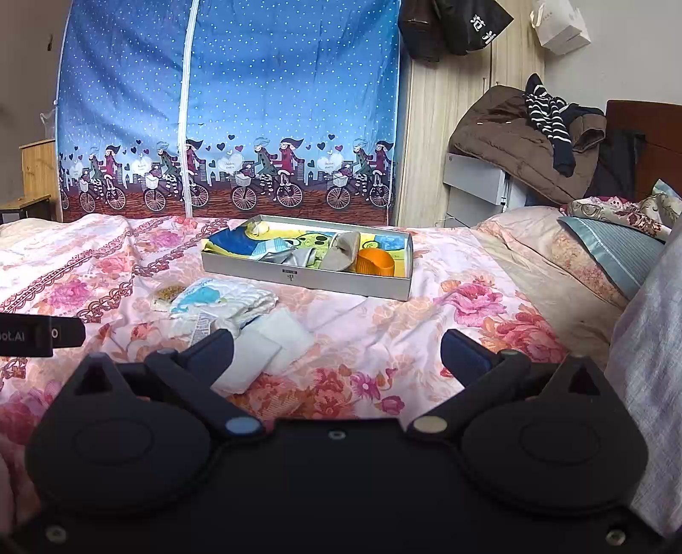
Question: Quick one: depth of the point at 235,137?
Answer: 104.8 cm.

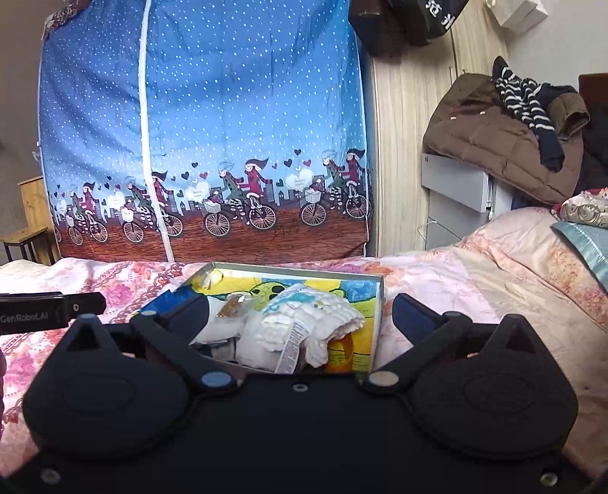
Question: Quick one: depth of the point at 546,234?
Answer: 48.5 cm.

